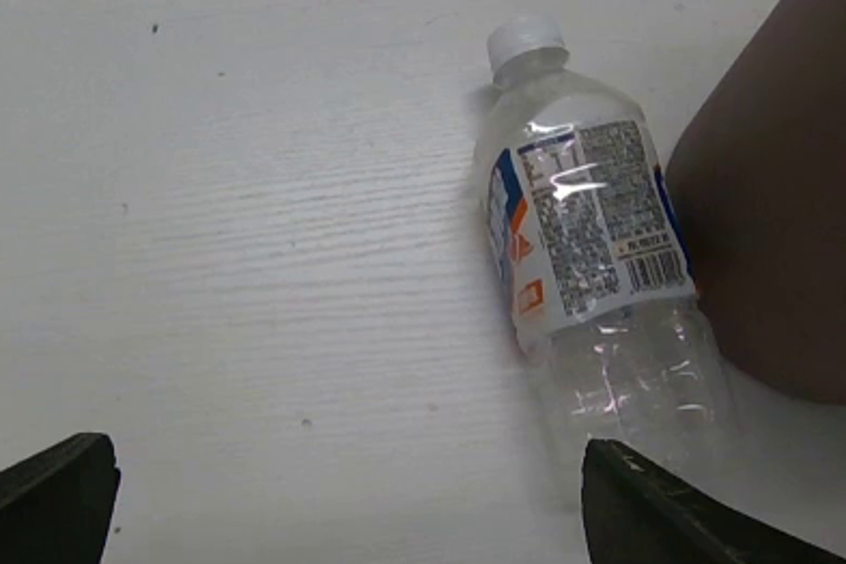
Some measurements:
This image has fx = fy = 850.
<question>If the hand keeps moving straight where it points, how far until the fingertips are level with the bottle near (612, 332) in metres? No need to be exact. Tell me briefly.</question>
<answer>0.12 m or so.</answer>
<question>left or right of the gripper, the bottle near (612, 332)? Tell me briefly.</question>
<answer>I'd say right.</answer>
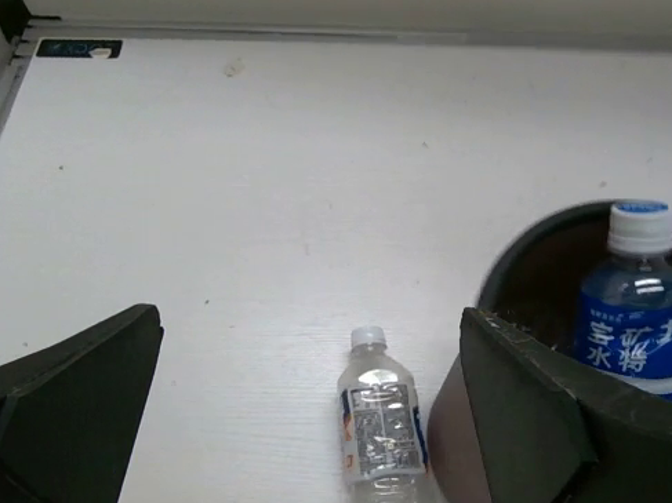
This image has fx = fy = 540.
<question>If the hand keeps moving straight where it points, how far until the fingertips are level with the blue label near (620, 339) in metres? No need to be exact. Tell me briefly.</question>
<answer>0.07 m or so.</answer>
<question>left or right of the gripper, the blue label near (620, 339)? Tell me briefly.</question>
<answer>I'd say right.</answer>
